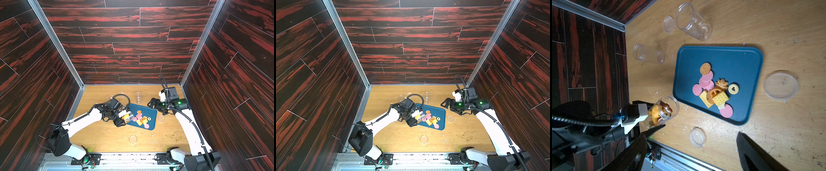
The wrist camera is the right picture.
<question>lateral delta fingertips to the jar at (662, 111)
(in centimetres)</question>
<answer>7.9 centimetres to the left</answer>
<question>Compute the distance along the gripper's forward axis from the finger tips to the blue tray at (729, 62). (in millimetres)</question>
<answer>242 millimetres</answer>
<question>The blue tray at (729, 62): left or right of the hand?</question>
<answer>Right</answer>
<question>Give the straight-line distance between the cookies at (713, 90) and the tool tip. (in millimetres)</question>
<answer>236 millimetres</answer>
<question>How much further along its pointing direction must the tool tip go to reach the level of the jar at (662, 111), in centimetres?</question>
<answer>14.0 centimetres</answer>
